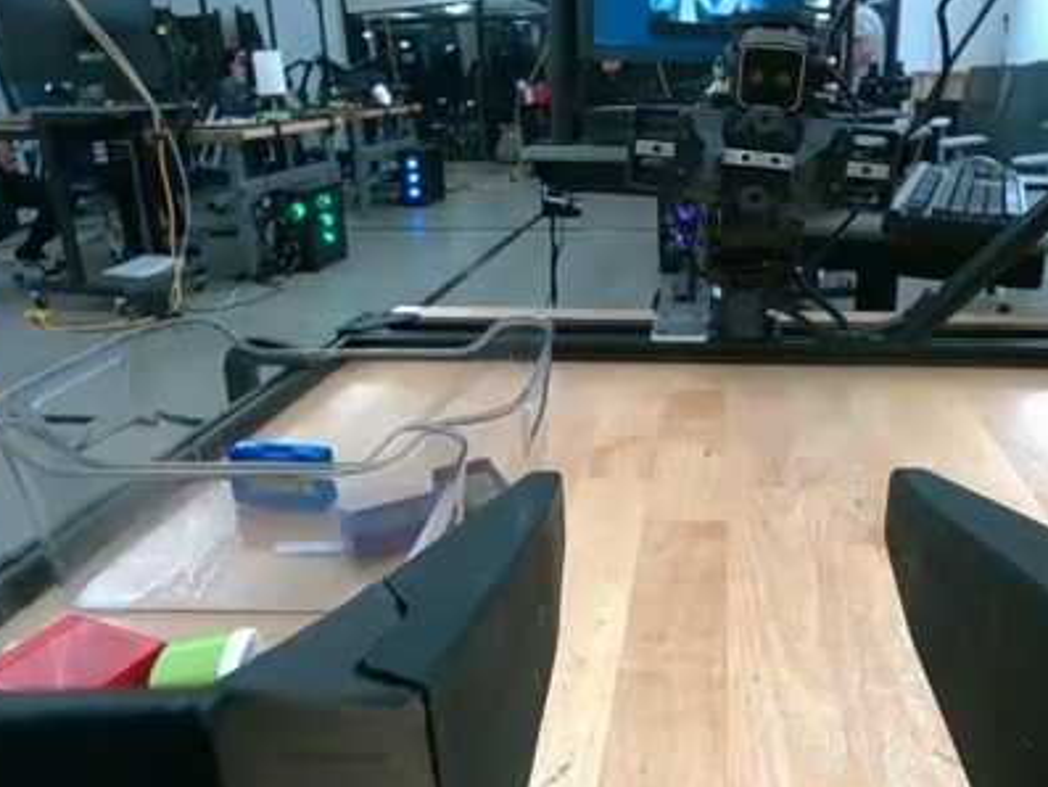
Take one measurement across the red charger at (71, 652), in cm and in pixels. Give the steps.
Actual size ≈ 6.4 cm
Edge pixels: (6, 652), (162, 652)
Size in pixels = 162 − 6 = 156 px
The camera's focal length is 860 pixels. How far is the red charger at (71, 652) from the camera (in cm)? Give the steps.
Depth = focal length × actual size ÷ size in pixels = 860 × 6.4 ÷ 156 = 35.3 cm
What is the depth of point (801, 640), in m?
0.390
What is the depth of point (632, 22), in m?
1.163
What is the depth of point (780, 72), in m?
0.577
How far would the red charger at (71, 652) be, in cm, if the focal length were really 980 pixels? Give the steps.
Depth = focal length × actual size ÷ size in pixels = 980 × 6.4 ÷ 156 = 40.2 cm
